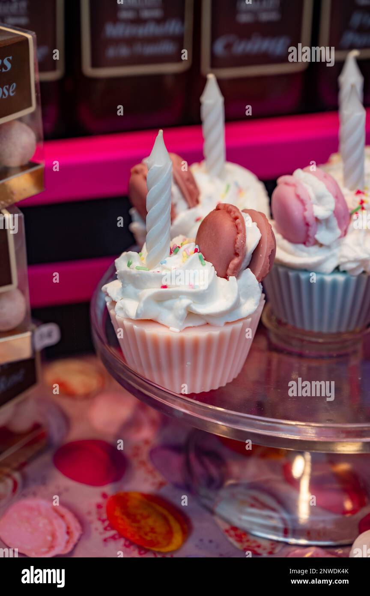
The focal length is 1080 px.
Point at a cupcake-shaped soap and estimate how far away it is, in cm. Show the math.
Location: (190, 292)
Edge pixels: (160, 133), (180, 392)
Size in the image = √((180 - 160)² + (392 - 133)²) = 260 px
True size ≈ 11.5 cm
Distance = focal length × true size / size in the image = 1080 × 11.5 / 260 = 47.8 cm
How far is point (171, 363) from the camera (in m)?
0.483
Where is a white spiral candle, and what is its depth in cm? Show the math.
Location: (159, 203)
Edge pixels: (153, 267), (160, 130)
Size in the image = √((160 - 153)² + (267 - 130)²) = 137 px
True size ≈ 6.0 cm
Distance = focal length × true size / size in the image = 1080 × 6.0 / 137 = 47.3 cm
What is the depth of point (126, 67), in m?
0.562
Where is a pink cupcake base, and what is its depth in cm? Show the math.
Location: (186, 351)
Edge pixels: (121, 348), (247, 353)
Size in the image = √((247 - 121)² + (353 - 348)²) = 126 px
True size ≈ 5.7 cm
Distance = focal length × true size / size in the image = 1080 × 5.7 / 126 = 48.9 cm
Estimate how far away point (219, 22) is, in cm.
56.5
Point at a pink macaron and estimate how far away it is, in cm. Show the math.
Location: (302, 208)
Edge pixels: (272, 213), (345, 201)
Size in the image = √((345 - 272)² + (213 - 201)²) = 74 px
True size ≈ 3.5 cm
Distance = focal length × true size / size in the image = 1080 × 3.5 / 74 = 51.1 cm
